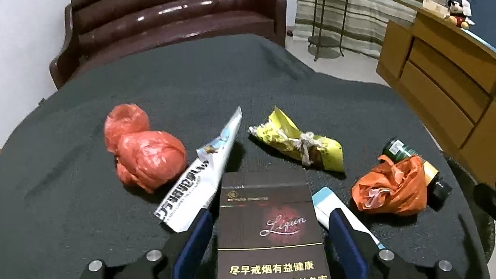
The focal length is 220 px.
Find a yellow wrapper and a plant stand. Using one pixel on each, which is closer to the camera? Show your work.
Yellow wrapper: at (280, 133), depth ~ 17.1 cm
Plant stand: at (321, 41), depth ~ 158.1 cm
Compare the depths: 17.1 < 158.1
Closer to the camera: yellow wrapper
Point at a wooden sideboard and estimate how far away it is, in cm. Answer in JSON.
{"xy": [447, 74], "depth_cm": 80.7}
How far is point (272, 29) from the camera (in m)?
1.42
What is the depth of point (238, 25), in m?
1.31
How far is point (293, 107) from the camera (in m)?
0.21
